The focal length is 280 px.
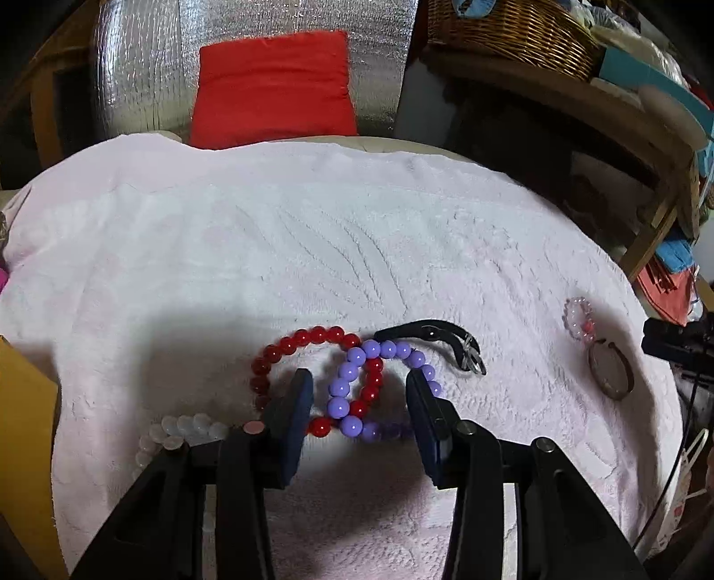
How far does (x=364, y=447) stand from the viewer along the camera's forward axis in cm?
11.3

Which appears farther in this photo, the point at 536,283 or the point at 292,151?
the point at 292,151

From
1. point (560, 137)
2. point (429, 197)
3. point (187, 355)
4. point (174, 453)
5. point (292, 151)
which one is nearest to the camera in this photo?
point (174, 453)

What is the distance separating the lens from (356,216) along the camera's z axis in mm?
234

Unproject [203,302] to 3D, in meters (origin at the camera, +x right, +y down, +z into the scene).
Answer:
(-0.097, -0.003, 0.155)

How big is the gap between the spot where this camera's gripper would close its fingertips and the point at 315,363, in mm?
22

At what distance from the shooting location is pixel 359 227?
0.22m

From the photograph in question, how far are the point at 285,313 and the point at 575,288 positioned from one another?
0.28m

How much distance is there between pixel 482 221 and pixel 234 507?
30.5 cm

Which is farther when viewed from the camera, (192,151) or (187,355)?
(192,151)

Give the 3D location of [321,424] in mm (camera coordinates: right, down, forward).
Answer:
(-15, 52, 112)

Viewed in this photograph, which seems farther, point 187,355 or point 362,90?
point 362,90

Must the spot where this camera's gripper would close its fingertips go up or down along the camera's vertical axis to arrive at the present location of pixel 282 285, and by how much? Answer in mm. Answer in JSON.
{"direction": "up", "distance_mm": 48}

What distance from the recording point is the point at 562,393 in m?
0.14

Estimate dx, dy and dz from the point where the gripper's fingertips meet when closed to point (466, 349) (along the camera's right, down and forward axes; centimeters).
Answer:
(6.1, -1.1, 1.3)

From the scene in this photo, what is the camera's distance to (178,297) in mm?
155

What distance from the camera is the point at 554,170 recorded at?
557 millimetres

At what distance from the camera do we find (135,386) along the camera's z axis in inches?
4.37

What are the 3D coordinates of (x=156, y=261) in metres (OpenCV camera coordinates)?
(-0.162, -0.037, 0.177)

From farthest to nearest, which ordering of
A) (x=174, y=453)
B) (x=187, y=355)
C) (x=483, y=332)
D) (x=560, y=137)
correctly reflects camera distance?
(x=560, y=137), (x=483, y=332), (x=187, y=355), (x=174, y=453)

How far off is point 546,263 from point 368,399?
24.2cm

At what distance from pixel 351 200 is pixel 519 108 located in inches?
31.01

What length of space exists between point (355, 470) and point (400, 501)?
0.03 meters

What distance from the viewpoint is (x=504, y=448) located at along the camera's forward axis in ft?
0.22

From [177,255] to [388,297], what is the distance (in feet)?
0.55

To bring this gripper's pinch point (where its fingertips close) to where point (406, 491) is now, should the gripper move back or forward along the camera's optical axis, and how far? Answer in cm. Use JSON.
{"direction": "back", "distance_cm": 3.0}

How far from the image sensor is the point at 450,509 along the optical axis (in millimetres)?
95
